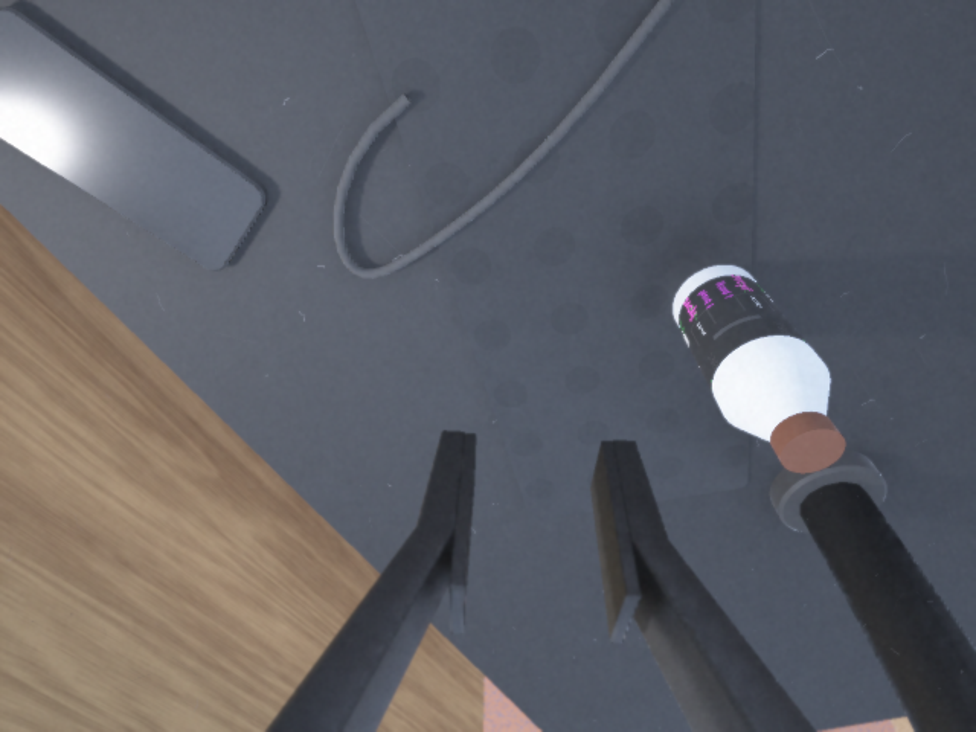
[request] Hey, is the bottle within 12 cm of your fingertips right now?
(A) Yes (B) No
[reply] B
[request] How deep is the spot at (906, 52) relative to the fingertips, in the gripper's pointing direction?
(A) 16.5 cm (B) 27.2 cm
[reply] B
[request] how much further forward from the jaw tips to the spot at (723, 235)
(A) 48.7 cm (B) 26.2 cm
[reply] B
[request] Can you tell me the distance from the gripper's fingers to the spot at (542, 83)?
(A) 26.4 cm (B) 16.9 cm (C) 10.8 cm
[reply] A
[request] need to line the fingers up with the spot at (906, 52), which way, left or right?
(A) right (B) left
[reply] A
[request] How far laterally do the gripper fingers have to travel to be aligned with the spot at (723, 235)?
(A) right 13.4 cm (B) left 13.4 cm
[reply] A
